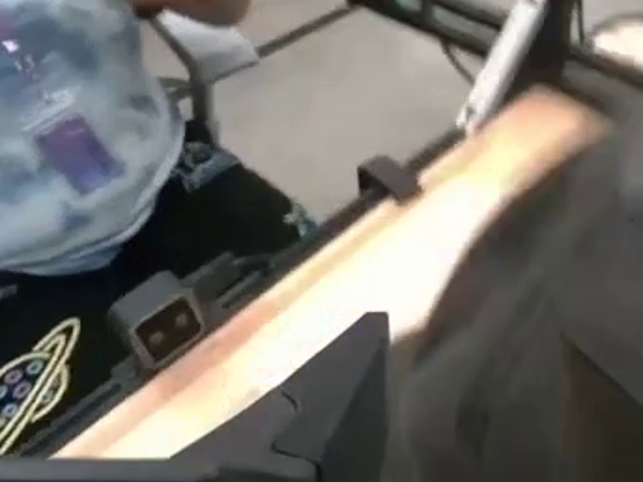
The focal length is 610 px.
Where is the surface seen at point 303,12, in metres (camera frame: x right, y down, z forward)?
(-0.064, -0.946, 2.516)

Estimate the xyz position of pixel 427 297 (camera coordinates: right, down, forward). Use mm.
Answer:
(78, 41, 434)

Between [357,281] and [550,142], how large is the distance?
0.230 metres

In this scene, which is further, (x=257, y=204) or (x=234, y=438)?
(x=257, y=204)

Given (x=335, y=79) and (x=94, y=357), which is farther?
(x=335, y=79)

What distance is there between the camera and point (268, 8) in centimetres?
257.1

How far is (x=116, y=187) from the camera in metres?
0.786

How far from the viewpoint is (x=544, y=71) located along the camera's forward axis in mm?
576

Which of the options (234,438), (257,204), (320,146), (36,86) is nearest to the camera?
(234,438)

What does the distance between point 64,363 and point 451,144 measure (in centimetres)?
48.9

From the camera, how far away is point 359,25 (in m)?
2.398

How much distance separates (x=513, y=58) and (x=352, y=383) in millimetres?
533

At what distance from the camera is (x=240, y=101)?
7.021ft

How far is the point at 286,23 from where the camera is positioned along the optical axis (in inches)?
97.23

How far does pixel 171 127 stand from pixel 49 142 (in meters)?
0.176

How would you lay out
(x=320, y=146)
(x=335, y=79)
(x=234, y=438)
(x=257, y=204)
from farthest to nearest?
1. (x=335, y=79)
2. (x=320, y=146)
3. (x=257, y=204)
4. (x=234, y=438)

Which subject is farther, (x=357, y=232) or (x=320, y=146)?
(x=320, y=146)

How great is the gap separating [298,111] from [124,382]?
1720 mm

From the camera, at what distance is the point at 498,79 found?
54.7 cm

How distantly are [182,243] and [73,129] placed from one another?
18.8 centimetres

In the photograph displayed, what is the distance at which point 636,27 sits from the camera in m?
0.621

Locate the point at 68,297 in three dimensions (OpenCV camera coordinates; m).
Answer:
(-0.296, 0.067, 0.772)

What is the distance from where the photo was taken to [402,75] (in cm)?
212.9
